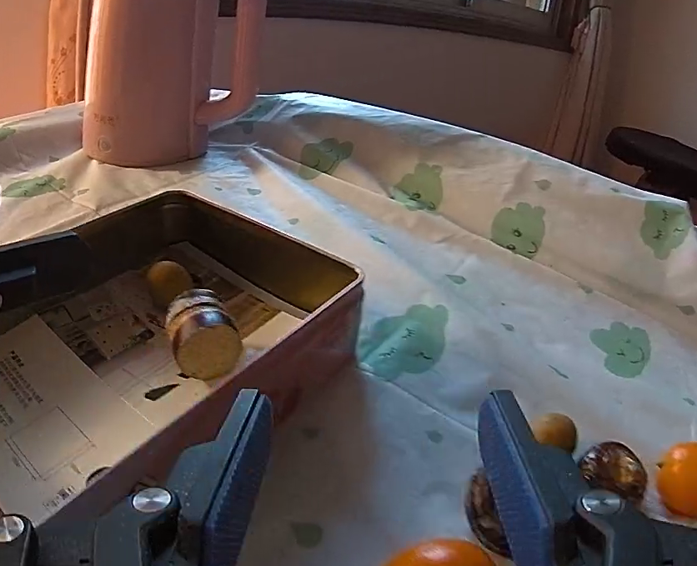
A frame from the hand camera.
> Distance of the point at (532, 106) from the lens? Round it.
205 centimetres.
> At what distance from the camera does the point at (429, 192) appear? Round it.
Approximately 43 centimetres.
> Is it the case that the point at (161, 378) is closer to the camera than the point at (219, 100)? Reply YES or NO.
YES
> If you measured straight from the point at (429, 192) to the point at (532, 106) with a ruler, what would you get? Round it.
Somewhere around 192 centimetres.
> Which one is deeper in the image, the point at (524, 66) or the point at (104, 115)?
The more distant is the point at (524, 66).
